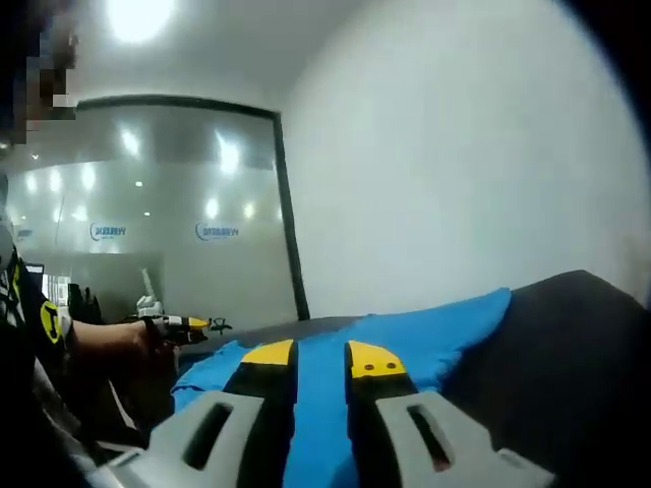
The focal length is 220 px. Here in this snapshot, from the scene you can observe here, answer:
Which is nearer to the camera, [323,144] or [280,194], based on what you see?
[323,144]

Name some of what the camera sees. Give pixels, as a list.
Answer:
- dark table [549,356]
- blue cloth [407,330]

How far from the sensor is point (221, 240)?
106.7cm

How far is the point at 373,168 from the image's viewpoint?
0.81 metres

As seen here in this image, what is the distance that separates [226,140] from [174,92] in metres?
0.65

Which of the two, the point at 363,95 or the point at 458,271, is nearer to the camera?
the point at 458,271

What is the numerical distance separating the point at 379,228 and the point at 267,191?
0.82 metres

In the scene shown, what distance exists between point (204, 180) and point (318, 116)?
2.509ft

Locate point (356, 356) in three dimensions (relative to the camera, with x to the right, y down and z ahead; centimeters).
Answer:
(1.6, 5.4, 9.2)

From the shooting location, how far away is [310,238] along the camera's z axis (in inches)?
46.08

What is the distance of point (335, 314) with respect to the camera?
1014 millimetres

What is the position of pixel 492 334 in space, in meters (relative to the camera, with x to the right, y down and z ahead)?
(0.234, 0.127, 0.209)

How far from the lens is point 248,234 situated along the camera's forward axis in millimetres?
1171

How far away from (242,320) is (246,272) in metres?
0.26

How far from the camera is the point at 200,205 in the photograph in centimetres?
104.1

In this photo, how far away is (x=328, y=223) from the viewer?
3.435 feet

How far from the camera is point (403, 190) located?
2.307 ft

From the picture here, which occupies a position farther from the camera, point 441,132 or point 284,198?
point 284,198
